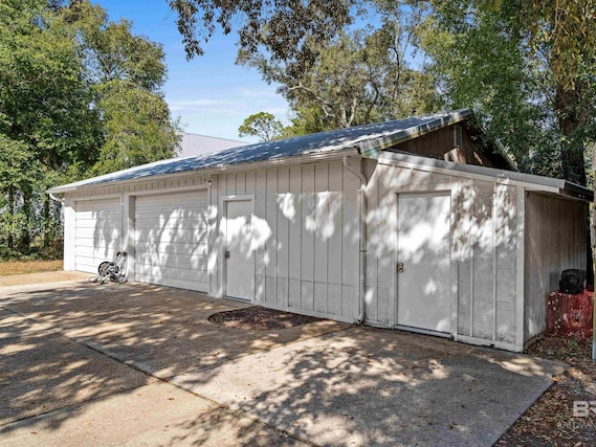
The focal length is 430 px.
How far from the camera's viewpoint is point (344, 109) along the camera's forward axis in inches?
898

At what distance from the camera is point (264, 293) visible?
307 inches

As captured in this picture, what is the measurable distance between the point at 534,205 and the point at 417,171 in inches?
60.1

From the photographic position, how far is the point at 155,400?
3.69 meters

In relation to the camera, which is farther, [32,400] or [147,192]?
[147,192]

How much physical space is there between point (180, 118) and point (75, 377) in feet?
64.4

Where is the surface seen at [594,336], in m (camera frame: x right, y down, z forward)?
(3.34, 1.27, 4.75)

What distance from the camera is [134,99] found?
19.5 metres

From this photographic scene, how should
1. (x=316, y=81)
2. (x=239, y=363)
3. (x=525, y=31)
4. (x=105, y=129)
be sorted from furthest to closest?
1. (x=316, y=81)
2. (x=105, y=129)
3. (x=525, y=31)
4. (x=239, y=363)

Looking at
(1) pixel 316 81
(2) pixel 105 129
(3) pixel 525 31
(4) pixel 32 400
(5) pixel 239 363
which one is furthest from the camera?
(1) pixel 316 81

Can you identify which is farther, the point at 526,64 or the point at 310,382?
the point at 526,64

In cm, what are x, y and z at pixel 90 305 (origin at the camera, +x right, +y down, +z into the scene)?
(-382, 151, 800)

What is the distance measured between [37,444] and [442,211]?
4.92m

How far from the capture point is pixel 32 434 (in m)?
3.10

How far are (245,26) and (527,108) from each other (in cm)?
566

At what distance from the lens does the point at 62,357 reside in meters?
4.88

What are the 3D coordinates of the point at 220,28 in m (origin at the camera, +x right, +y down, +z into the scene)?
(-1.27, -3.21, 7.08)

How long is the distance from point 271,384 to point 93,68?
24752 mm

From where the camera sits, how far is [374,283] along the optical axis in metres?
6.33

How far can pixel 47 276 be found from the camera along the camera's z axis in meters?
12.3

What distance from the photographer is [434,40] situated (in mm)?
13107

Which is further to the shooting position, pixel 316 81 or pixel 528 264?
pixel 316 81

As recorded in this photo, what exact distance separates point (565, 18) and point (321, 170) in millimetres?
3745
